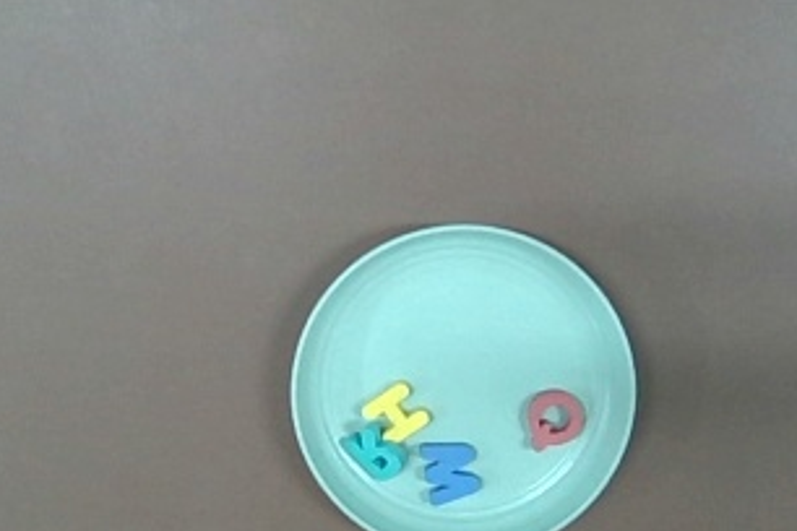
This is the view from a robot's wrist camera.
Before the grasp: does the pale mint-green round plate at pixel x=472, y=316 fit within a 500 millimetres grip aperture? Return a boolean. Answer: True
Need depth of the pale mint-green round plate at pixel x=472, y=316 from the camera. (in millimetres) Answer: 601 millimetres.
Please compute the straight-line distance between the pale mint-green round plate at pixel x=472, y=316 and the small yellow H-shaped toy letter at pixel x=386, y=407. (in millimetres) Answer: 75 millimetres.
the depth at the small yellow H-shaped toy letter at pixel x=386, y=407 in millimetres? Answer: 604 millimetres.
